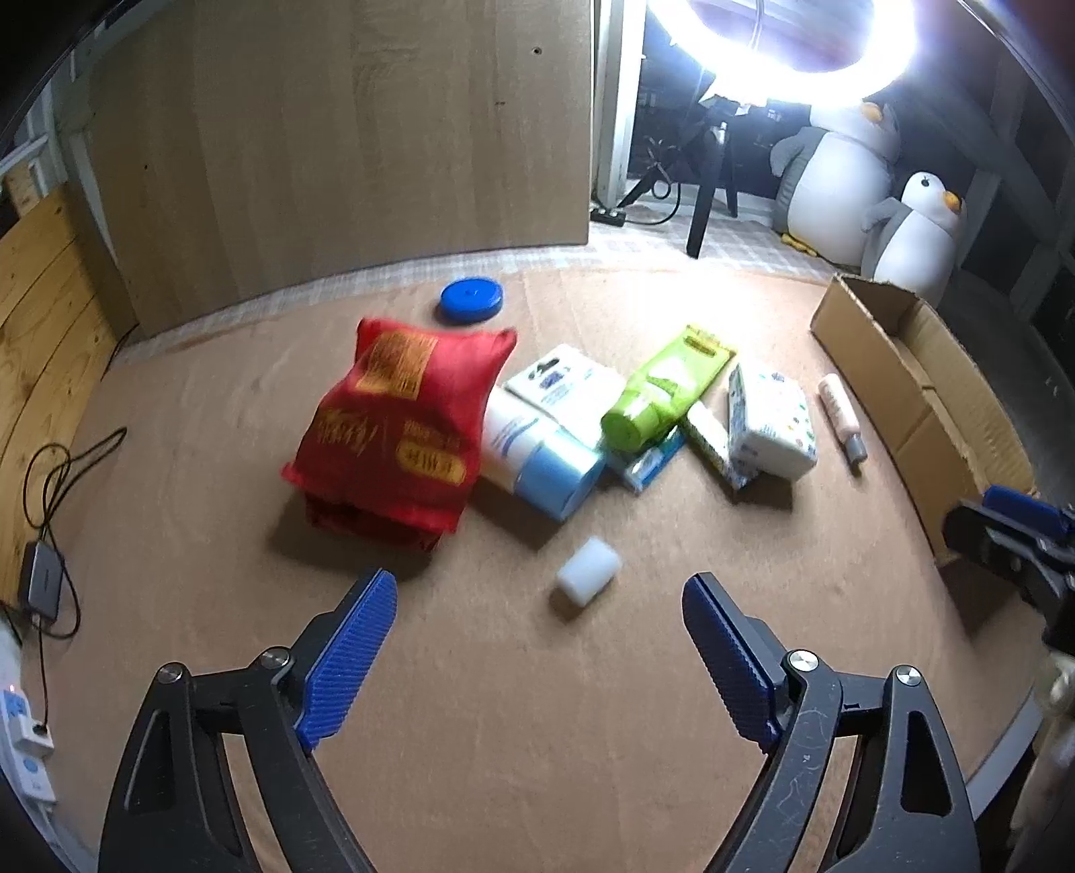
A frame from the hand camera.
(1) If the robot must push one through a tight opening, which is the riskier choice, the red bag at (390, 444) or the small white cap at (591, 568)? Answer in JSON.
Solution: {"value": "the red bag"}
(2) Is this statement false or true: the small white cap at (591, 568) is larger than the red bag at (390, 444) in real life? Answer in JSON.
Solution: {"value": "false"}
